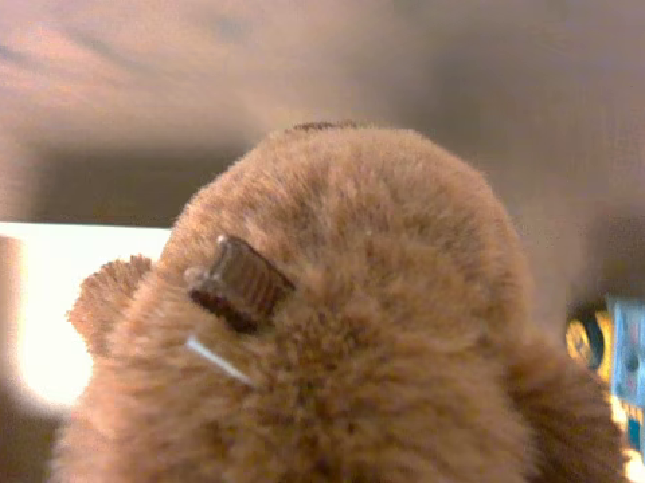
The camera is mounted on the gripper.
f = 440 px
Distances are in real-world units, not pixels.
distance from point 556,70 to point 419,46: 9.5 centimeters
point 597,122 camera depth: 30.2 centimeters
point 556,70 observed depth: 30.6 centimeters
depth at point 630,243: 29.6 centimeters
